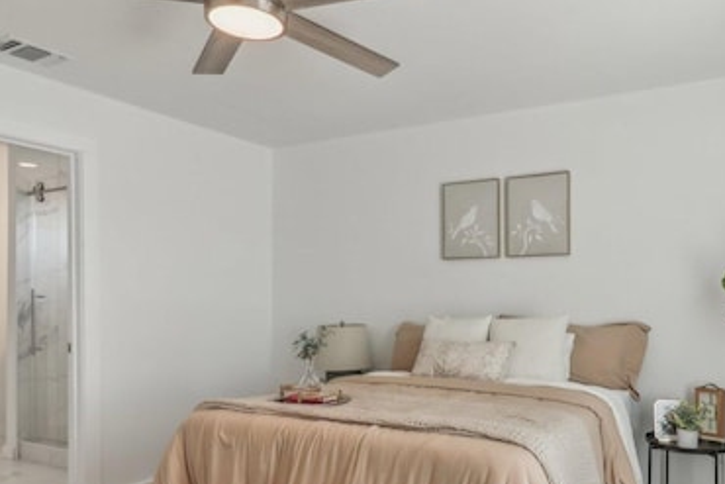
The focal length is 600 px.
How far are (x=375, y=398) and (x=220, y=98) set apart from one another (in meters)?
2.27

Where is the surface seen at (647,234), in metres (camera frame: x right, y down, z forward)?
(1.72, -0.05, 3.40)

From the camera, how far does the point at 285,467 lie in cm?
229

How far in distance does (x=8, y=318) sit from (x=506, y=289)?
4125mm

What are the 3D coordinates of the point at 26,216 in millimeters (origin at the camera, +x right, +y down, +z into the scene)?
(-2662, -168, 5360)

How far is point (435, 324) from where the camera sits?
3.79m

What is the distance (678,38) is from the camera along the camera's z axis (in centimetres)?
283

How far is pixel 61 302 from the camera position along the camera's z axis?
5.14 metres

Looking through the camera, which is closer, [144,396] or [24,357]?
[144,396]

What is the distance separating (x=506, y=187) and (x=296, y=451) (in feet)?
7.93

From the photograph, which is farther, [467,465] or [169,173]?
[169,173]

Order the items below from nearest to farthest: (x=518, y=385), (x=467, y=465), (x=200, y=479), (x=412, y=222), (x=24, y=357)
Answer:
(x=467, y=465)
(x=200, y=479)
(x=518, y=385)
(x=412, y=222)
(x=24, y=357)

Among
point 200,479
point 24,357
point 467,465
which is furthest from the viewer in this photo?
point 24,357

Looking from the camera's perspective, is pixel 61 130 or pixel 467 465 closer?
pixel 467 465

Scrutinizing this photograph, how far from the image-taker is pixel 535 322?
134 inches

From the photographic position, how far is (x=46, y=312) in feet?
17.5

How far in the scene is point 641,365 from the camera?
10.6 feet

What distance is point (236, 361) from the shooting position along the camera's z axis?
4.88 m

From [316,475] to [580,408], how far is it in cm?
123

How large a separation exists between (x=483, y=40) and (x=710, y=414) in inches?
89.5

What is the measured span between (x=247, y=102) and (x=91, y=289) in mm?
1515

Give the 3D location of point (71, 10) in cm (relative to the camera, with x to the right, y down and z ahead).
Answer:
(-125, -100, 299)

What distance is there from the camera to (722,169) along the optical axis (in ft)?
10.5
